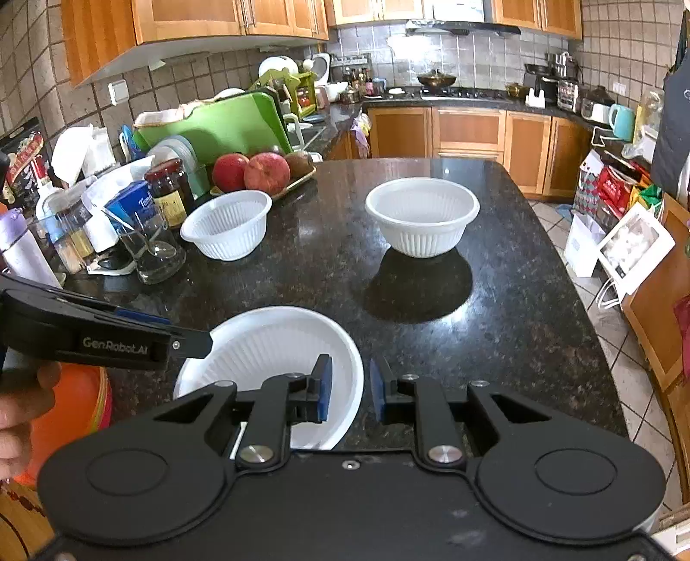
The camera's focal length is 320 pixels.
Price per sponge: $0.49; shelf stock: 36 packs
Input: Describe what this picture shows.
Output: A black two-jawed gripper is held over a dark kitchen counter with white ribbed bowls, red fruit, jars and a green board, with cabinets and a stove behind.
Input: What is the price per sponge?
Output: $0.49
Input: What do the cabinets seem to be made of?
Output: Wood
Input: Order the point at (x=517, y=345) and point (x=292, y=484) by distance to the camera: which is closest?
Output: Point (x=292, y=484)
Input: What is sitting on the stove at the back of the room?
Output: A wok or pan
